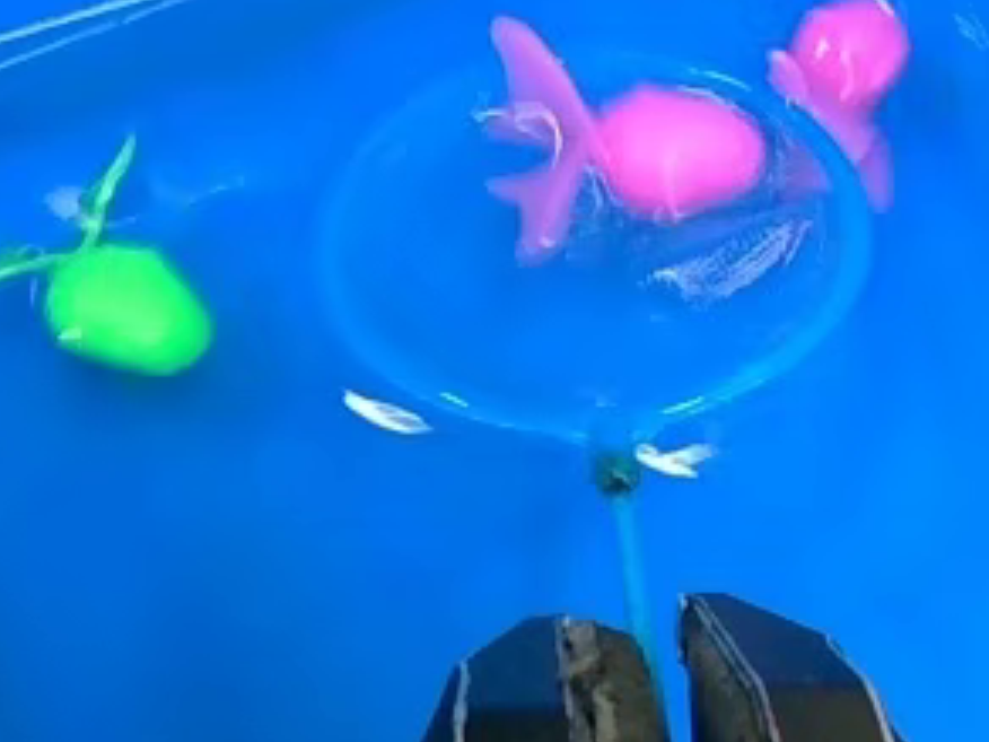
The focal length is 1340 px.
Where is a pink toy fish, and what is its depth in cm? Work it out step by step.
Pixel: (672, 150)
Edges: (516, 138), (763, 138)
Span in the image = 763 - 516 = 247 px
Actual span ≈ 3.4 cm
Depth = focal length · actual span / span in the image = 1340 · 3.4 / 247 = 18.4 cm
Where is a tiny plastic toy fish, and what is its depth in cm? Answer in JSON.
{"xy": [120, 310], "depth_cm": 16.2}
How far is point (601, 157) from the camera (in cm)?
17.8
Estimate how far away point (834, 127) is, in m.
0.188
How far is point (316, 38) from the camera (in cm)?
20.6
